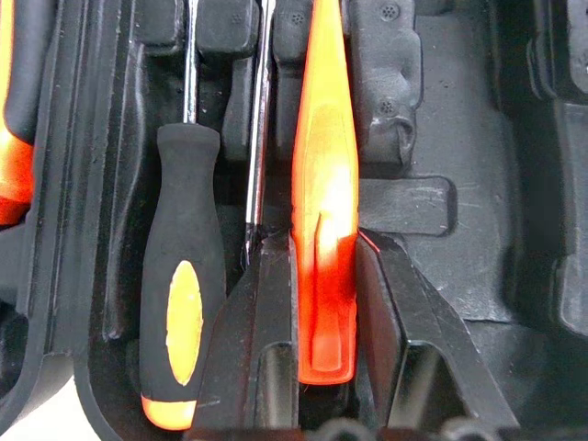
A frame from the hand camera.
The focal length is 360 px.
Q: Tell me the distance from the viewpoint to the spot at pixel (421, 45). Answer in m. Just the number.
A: 0.104
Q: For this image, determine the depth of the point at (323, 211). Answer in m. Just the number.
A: 0.089
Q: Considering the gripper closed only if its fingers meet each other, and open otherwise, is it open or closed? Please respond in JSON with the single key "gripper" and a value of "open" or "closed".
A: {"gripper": "open"}
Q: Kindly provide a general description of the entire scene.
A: The photograph looks down into a black molded plastic case containing hand tools, including a screwdriver with a black handle and orange accents. Two dark gripper fingers extend from the bottom of the frame, with a bright orange tapered object between them. Part of another orange-and-black item is visible at the left edge, while the right side of the case appears largely empty.
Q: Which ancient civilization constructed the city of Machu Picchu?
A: Machu Picchu was constructed by the Inca civilization.
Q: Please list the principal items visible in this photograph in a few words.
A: Black molded case, black-and-orange screwdriver, metal shaft, orange tapered object, gripper fingers.
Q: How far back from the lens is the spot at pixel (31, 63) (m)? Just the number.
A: 0.102
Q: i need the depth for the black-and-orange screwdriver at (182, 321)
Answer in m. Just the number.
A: 0.096
